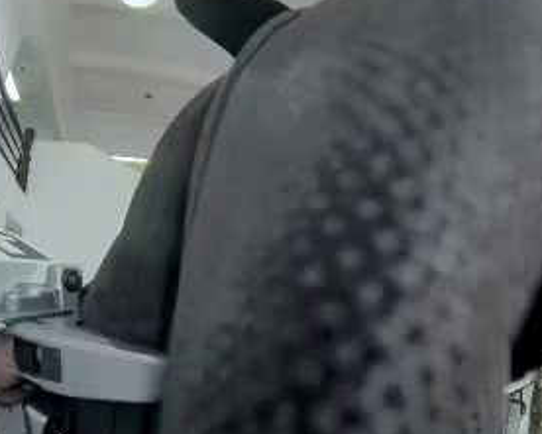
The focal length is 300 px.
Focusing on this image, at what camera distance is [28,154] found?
3346mm

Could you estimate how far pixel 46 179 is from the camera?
11.228 ft

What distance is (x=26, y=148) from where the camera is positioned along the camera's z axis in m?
3.331

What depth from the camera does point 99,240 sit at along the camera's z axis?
140.83 inches

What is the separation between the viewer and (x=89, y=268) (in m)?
3.399

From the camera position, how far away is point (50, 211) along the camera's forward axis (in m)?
3.350
